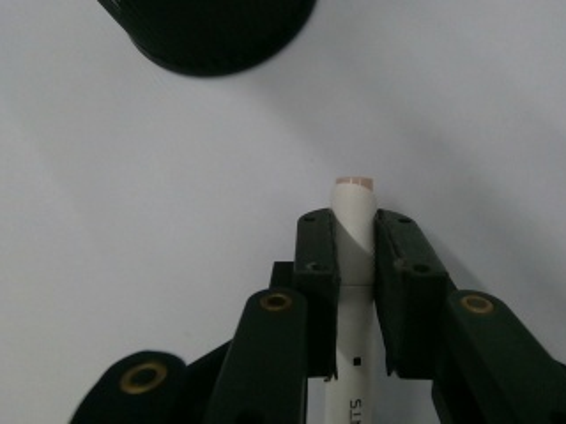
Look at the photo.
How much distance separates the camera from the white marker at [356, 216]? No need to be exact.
10 centimeters
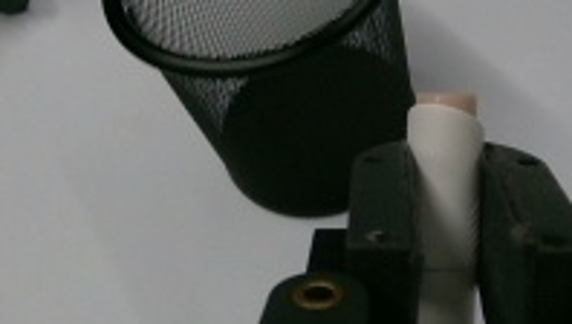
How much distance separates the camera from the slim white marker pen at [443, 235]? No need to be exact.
9 centimeters
